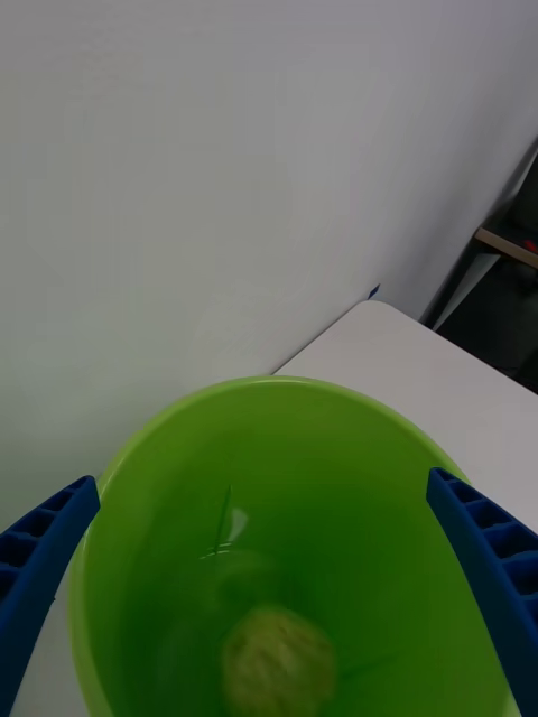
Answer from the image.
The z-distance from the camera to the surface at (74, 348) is 10 in.
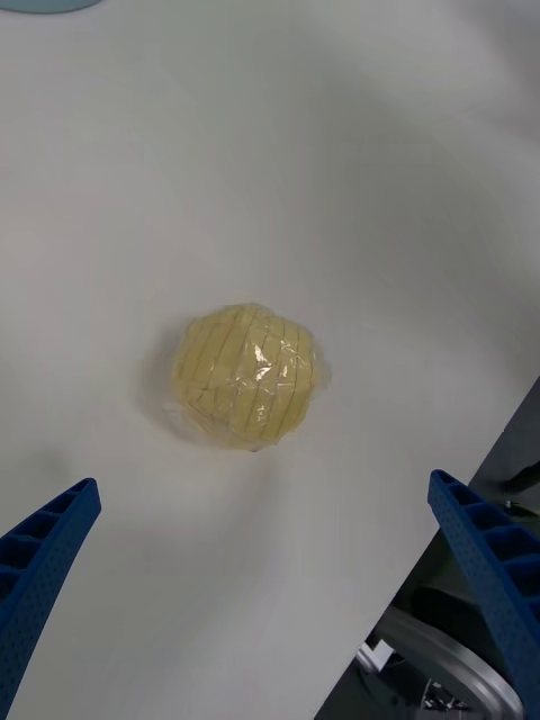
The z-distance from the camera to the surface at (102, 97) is 10 in.
